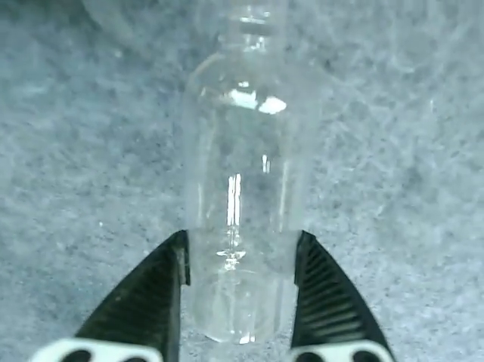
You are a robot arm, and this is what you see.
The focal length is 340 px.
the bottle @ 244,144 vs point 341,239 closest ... the bottle @ 244,144
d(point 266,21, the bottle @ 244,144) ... 4.0cm
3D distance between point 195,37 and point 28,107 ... 6.8cm
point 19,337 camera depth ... 18.2cm
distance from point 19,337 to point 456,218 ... 22.2cm
